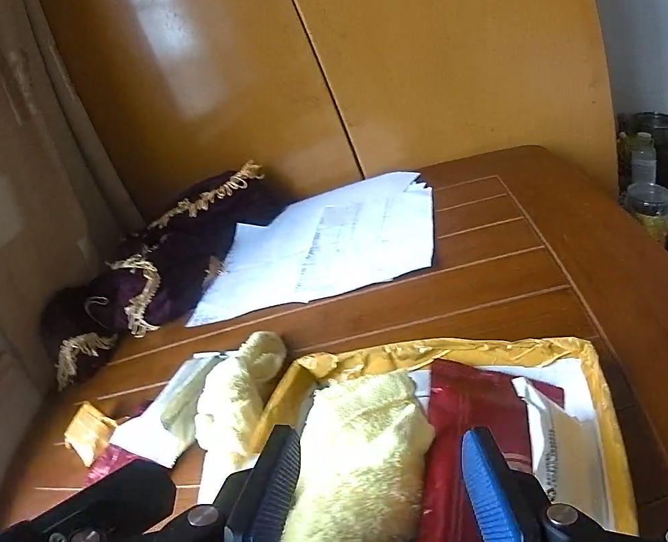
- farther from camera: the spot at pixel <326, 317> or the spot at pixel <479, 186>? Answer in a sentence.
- The spot at pixel <479, 186> is farther.
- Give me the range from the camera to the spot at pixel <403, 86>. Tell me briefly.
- Estimated at 0.566 meters.
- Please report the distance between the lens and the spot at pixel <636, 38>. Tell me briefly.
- About 0.872 meters.
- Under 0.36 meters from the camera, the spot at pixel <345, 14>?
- nope
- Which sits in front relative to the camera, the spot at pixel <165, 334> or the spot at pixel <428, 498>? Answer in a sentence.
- It's the spot at pixel <428, 498>.
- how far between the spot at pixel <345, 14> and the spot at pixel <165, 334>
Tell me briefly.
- Roughly 0.488 meters in a straight line.
